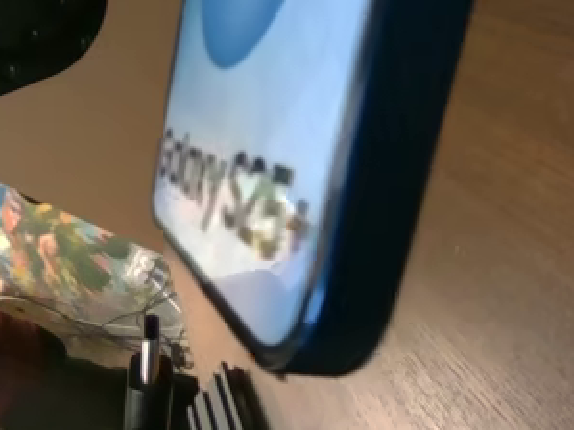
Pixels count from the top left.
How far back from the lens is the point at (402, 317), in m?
Its depth is about 0.411 m.
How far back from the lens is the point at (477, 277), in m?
Its depth is about 0.376 m.
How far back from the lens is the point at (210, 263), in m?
Its depth is about 0.076 m.
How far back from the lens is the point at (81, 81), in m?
Its depth is about 0.735 m.
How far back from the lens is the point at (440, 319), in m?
Its depth is about 0.383 m.
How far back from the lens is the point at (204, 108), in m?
Its depth is about 0.091 m.
